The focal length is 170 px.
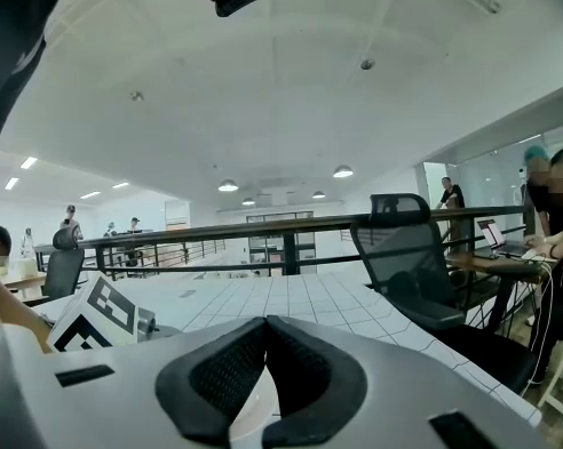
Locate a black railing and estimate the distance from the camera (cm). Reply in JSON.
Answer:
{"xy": [283, 226], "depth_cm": 87.4}

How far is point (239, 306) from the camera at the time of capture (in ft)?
1.587

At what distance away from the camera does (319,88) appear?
2.637 meters

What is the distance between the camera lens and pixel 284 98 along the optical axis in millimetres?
2824

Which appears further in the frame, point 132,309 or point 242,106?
point 242,106

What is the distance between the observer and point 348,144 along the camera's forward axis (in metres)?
4.344

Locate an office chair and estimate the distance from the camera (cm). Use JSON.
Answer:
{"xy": [406, 249], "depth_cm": 72.6}

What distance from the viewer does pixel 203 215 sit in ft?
18.876

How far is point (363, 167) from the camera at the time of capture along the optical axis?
183.08 inches

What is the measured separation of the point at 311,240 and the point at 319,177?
8.413 ft

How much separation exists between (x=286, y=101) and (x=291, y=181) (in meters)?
3.202

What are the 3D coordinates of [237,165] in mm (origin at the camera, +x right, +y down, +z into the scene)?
(-1249, -1717, 4757)

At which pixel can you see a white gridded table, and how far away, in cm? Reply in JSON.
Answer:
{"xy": [304, 290], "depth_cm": 58.3}

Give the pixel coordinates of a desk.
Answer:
(499,264)

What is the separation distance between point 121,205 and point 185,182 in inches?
103.08

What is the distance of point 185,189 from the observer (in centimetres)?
529.7

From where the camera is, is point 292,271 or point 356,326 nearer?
point 356,326

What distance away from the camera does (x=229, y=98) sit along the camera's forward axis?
2.638 meters

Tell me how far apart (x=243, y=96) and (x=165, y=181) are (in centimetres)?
358.8

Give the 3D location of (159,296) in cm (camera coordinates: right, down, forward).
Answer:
(-47.7, 28.4, 56.1)

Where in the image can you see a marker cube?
(102, 317)

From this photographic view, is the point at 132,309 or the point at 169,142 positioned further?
the point at 169,142
